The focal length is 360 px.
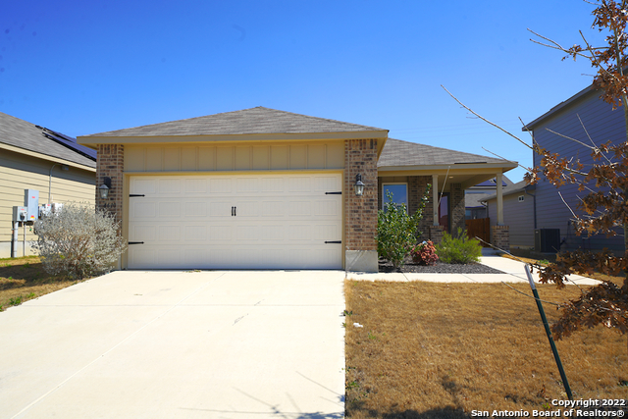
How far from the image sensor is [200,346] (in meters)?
4.05

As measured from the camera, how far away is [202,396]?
306 cm

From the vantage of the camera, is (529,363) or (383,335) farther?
(383,335)

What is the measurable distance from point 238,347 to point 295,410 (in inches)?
53.7

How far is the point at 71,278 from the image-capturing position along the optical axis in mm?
7270

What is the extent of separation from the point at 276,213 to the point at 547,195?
12.3 metres

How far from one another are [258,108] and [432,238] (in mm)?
6870

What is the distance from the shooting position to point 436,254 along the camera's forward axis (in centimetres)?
921

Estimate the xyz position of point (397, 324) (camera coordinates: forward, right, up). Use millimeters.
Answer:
(4535, 1056, -1445)

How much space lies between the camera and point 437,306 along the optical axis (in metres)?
5.27

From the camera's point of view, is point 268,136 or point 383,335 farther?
point 268,136

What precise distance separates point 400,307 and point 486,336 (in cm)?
130

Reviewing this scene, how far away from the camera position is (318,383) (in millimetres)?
3248

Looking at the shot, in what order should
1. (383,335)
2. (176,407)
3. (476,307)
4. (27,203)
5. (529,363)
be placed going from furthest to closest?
(27,203), (476,307), (383,335), (529,363), (176,407)

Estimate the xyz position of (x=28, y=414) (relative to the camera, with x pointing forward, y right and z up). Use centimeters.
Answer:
(286, -226, -163)

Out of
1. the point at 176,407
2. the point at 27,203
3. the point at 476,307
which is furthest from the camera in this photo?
the point at 27,203

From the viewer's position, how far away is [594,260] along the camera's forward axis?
7.63 feet

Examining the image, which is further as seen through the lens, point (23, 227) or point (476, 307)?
point (23, 227)

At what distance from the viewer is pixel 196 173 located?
827cm

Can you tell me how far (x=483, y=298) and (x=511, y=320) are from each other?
41.0 inches

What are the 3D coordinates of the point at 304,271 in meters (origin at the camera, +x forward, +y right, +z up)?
(7.80, -0.20, -1.34)

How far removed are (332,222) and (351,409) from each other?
5.40m

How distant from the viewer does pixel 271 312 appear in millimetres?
5102
